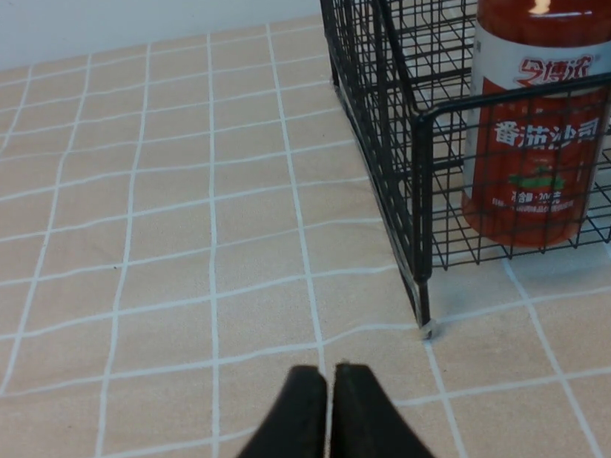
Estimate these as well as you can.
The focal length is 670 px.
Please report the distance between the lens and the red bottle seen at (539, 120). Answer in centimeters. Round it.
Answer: Maybe 23 centimeters.
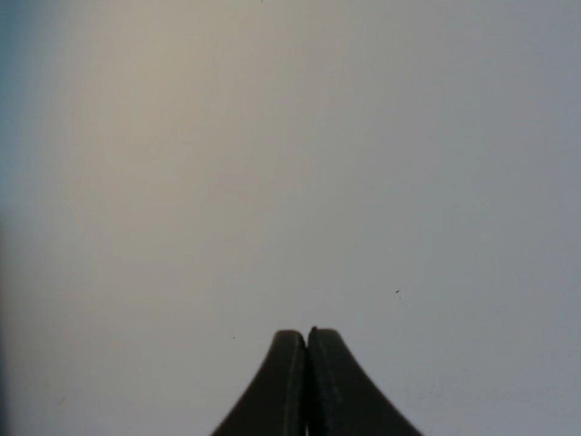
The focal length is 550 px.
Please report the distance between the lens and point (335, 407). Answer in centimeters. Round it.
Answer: Maybe 8 centimeters.
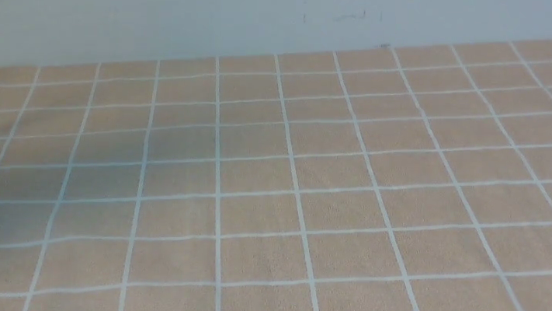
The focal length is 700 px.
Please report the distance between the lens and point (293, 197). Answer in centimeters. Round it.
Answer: Maybe 42 centimeters.
